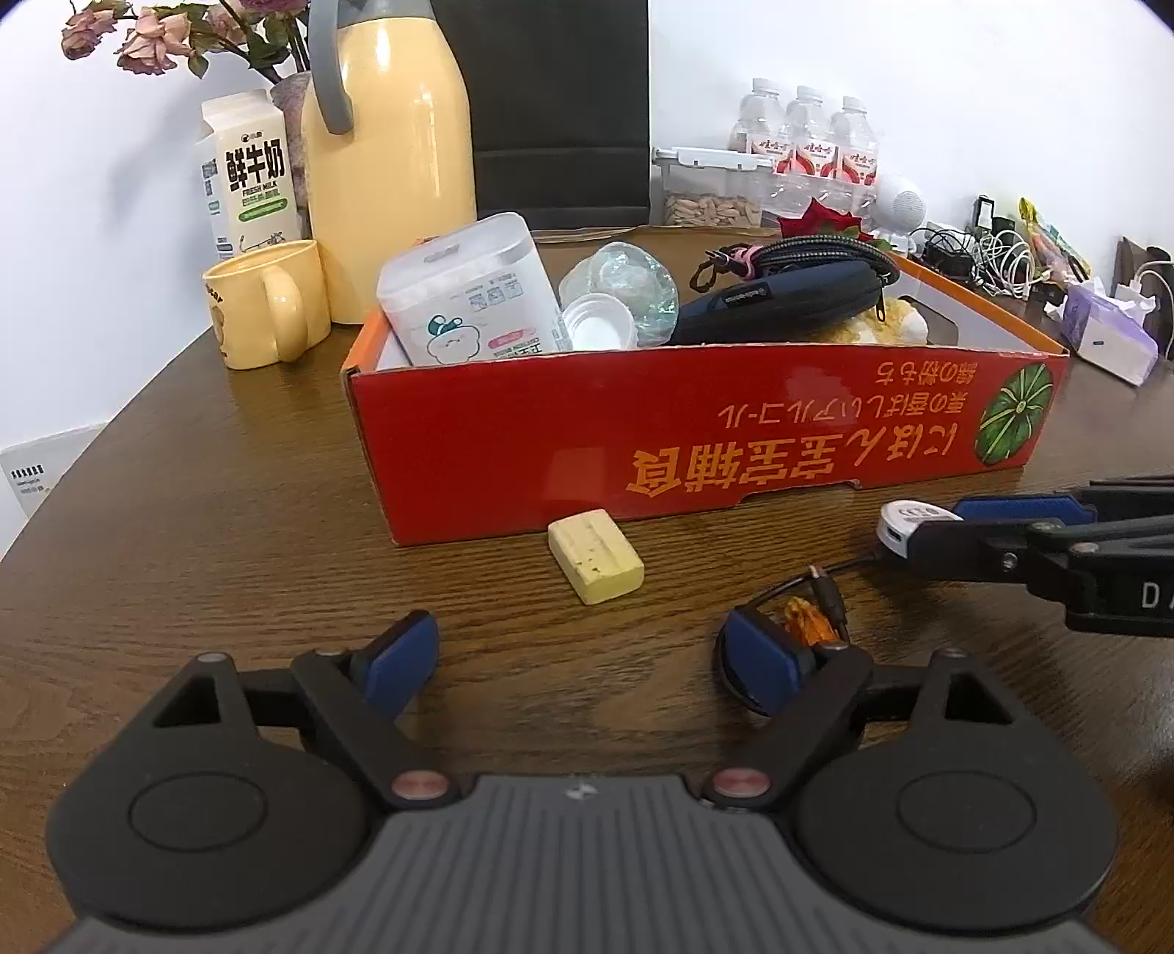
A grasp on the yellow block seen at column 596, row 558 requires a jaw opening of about 2.4 centimetres.
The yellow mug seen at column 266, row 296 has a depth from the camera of 30.4 centimetres.
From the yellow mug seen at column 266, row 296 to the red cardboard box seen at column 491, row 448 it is 25.1 centimetres.
